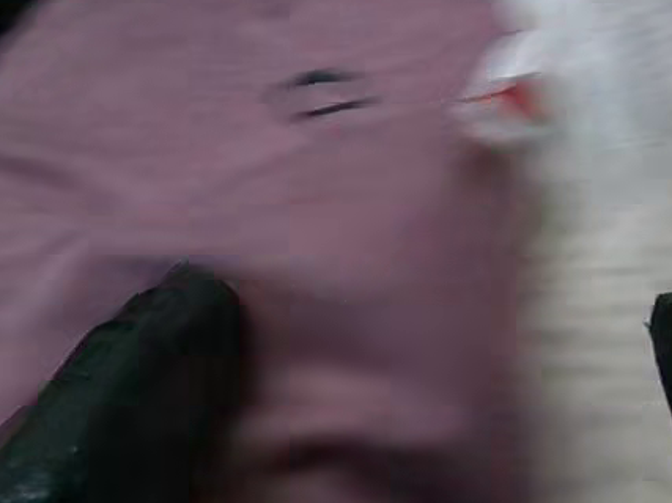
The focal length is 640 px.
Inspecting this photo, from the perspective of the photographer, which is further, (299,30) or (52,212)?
(299,30)

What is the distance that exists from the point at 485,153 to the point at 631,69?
0.289 feet

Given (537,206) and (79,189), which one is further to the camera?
(79,189)

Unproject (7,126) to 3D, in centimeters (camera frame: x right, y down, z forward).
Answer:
(-16.8, -6.4, 34.5)

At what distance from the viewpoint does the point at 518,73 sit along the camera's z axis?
0.972 feet

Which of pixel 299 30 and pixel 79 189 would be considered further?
pixel 299 30

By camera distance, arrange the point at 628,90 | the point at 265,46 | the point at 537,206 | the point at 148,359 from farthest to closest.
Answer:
1. the point at 265,46
2. the point at 628,90
3. the point at 537,206
4. the point at 148,359

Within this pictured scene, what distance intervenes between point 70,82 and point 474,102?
23.8cm

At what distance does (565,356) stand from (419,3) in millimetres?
213

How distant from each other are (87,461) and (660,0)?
34.4cm

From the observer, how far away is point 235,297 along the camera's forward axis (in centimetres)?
10.7

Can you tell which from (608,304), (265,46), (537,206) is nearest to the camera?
(608,304)

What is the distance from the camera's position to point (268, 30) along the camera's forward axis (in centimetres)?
35.0

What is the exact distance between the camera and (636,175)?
226 mm

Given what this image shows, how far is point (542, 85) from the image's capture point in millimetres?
283

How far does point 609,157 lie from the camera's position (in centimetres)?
23.7

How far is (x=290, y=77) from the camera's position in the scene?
30.2 centimetres

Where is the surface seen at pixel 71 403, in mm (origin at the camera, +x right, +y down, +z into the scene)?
(-27, 15, 66)

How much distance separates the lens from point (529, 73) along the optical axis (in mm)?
294

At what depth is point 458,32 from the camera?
286mm

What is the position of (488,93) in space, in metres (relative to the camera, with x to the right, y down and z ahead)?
(0.063, -0.065, 0.260)

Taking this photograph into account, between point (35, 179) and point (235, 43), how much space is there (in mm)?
125

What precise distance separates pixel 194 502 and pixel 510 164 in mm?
195
